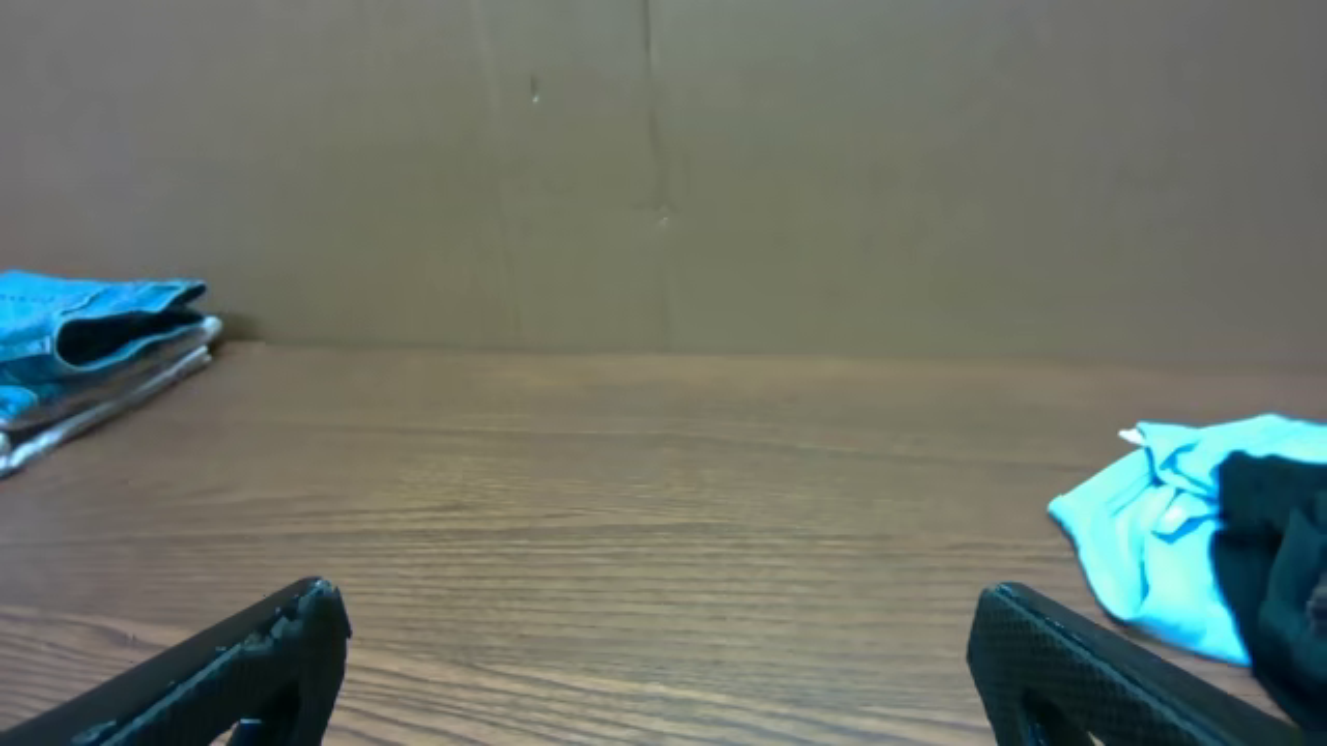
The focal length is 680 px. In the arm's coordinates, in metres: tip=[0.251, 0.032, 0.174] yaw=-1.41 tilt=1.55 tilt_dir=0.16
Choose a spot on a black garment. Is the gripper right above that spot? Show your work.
Black garment: pixel (1269, 546)
Where the gripper would land: below the picture
Error right in the picture ~ 0.298 m
Error up in the picture ~ 0.195 m
Picture right, in the arm's axes = (cos(yaw), sin(yaw)) = (cos(-1.41), sin(-1.41)) = (0.160, -0.987)
Picture up, in the arm's axes = (-sin(yaw), cos(yaw)) = (0.987, 0.160)
Move = error right * picture right + error up * picture up = 0.298 * (0.160, -0.987) + 0.195 * (0.987, 0.160) = (0.240, -0.263) m
New position = tip + move = (0.251, 0.032) + (0.240, -0.263) = (0.491, -0.231) m
Distance to move = sqrt(0.240**2 + (-0.263)**2) = 0.356 m
Lined up (within 0.02 m)? 0.356 >= 0.02, so no
